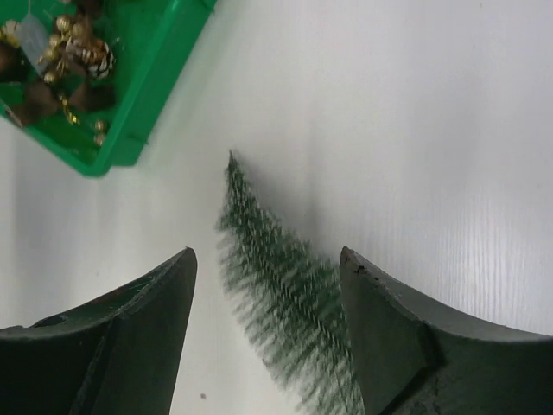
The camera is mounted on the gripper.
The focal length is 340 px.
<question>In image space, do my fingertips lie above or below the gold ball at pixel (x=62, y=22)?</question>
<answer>Below.</answer>
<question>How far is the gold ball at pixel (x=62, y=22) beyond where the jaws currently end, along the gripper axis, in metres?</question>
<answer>0.284 metres.</answer>
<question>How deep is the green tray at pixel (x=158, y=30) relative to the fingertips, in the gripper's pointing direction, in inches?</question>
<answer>8.8 inches.</answer>
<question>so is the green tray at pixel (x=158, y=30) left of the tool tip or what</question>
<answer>Yes.</answer>
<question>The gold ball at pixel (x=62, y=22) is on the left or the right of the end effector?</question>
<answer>Left.</answer>
